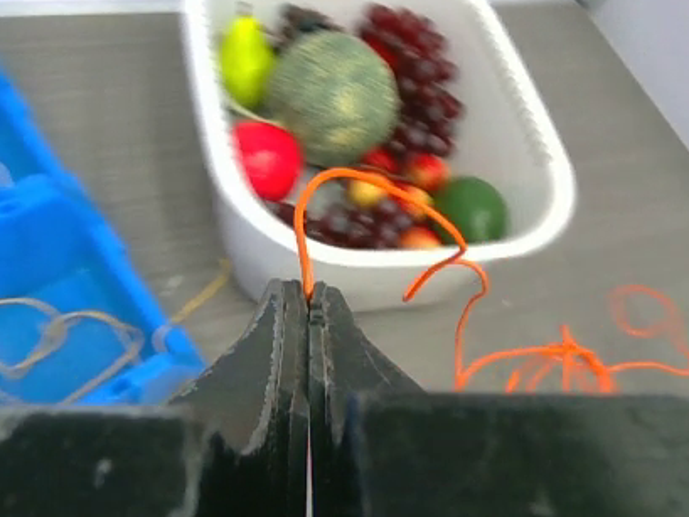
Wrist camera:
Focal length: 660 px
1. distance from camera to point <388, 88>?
The estimated depth of point <388, 88> from the camera is 57.8 centimetres.
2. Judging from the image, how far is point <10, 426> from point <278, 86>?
The real-world distance between point <10, 426> and point <278, 86> is approximately 56.2 centimetres.
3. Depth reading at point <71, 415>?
Point <71, 415> appears at a camera distance of 3.5 centimetres.
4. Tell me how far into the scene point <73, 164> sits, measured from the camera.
Looking through the camera, point <73, 164> is about 57.2 centimetres away.
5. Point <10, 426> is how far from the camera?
Point <10, 426> is at a depth of 3.4 centimetres.
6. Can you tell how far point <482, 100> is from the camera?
The camera's distance to point <482, 100> comes out to 60.9 centimetres.
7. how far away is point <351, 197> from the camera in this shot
Point <351, 197> sits 56.5 centimetres from the camera.
